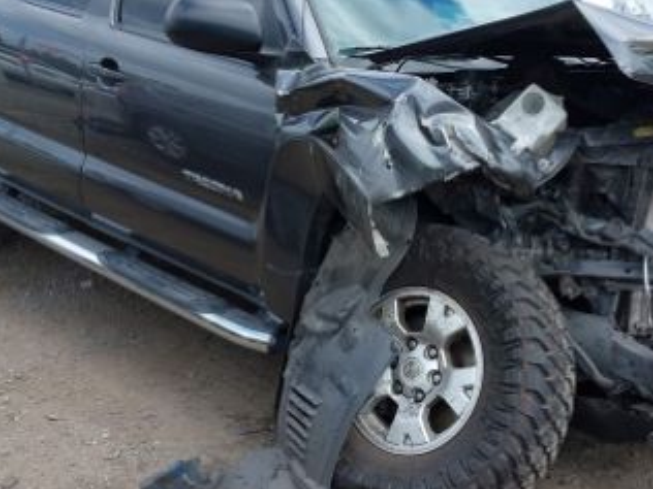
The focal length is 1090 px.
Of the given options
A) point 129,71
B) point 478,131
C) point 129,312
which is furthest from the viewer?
point 129,312

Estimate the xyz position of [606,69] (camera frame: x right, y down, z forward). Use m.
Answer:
(0.93, -0.58, 3.58)

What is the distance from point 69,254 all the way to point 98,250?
12 centimetres

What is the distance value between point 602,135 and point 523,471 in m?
1.05

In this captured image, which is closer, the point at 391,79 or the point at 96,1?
the point at 391,79

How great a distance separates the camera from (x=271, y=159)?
11.7 feet

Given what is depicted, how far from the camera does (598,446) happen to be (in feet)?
13.0

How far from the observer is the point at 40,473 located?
148 inches

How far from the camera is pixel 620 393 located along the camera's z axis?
327 centimetres

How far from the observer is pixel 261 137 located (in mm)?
3631

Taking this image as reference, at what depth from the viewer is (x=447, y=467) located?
3151 millimetres

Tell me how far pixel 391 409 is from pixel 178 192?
3.93 feet

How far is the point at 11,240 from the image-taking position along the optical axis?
6.11m

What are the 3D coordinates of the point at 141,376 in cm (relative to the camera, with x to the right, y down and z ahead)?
(-75, 53, 449)

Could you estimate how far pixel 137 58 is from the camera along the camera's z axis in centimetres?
415

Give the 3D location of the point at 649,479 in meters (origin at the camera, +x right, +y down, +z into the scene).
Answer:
(1.12, 0.82, 3.74)

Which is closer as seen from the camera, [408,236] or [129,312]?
[408,236]

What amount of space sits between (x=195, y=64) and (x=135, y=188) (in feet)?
1.96

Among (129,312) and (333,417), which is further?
(129,312)

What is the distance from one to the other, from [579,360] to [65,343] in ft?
8.07

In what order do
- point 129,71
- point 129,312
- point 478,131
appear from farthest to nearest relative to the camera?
point 129,312 > point 129,71 > point 478,131

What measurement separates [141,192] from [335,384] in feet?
4.35

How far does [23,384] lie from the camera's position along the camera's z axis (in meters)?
4.42
